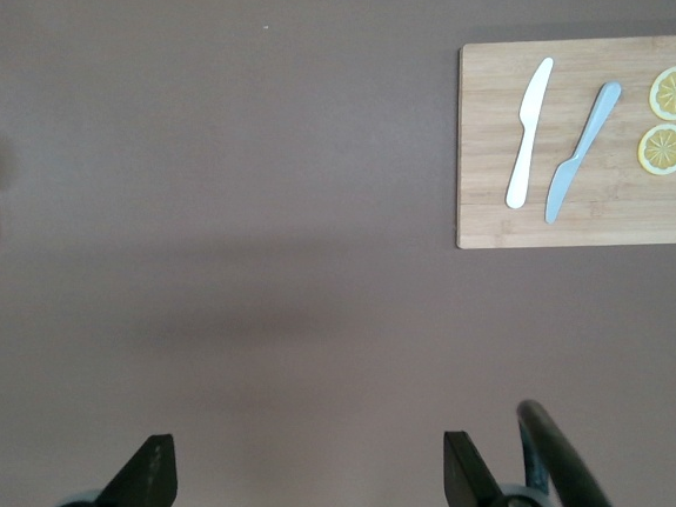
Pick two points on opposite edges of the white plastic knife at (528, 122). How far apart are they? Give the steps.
True size ≈ 16.8 cm
Edges: (511, 207), (541, 62)
Size in pixels = √((541 - 511)² + (207 - 62)²) = 148 px
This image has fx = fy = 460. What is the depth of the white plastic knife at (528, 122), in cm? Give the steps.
Distance from the camera = focal length × true size / size in pixels = 460 × 16.8 / 148 = 52.2 cm
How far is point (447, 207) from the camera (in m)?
0.567
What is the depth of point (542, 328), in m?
0.594
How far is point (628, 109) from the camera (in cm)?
52.7
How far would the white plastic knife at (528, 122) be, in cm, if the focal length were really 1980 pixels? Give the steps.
Distance from the camera = focal length × true size / size in pixels = 1980 × 16.8 / 148 = 224.8 cm
